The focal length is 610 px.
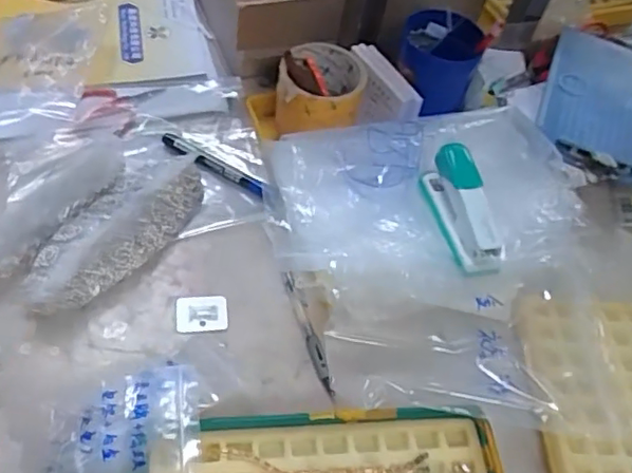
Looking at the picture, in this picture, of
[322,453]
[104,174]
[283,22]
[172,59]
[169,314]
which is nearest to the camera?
[322,453]

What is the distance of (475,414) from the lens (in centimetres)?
49.5

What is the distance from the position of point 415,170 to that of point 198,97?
0.870 feet

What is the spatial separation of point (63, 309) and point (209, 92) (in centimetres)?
29.7

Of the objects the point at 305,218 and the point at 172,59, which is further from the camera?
the point at 172,59

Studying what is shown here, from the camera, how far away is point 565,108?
0.700m

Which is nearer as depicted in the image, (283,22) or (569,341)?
(569,341)

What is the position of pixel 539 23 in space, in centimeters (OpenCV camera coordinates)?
(27.5, -26.2, 75.7)

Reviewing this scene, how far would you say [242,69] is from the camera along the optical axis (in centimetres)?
69.8

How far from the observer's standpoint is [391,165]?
0.610 m

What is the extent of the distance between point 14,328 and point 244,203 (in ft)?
0.813

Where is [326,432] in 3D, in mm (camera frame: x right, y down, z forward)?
(8, 155, 487)

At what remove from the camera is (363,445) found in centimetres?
48.4

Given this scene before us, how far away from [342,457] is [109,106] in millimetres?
455

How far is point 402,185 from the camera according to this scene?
615mm

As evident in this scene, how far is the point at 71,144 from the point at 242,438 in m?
0.363

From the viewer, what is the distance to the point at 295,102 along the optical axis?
58.9 cm

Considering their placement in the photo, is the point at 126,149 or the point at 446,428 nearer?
the point at 446,428

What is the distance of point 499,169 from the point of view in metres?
0.641

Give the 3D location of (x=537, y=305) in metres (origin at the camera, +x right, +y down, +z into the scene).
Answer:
(0.204, 0.064, 0.572)

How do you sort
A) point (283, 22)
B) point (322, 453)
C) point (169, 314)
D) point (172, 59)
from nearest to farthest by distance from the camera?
point (322, 453)
point (169, 314)
point (283, 22)
point (172, 59)

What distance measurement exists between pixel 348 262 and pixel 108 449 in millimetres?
232

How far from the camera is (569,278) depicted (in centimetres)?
57.9
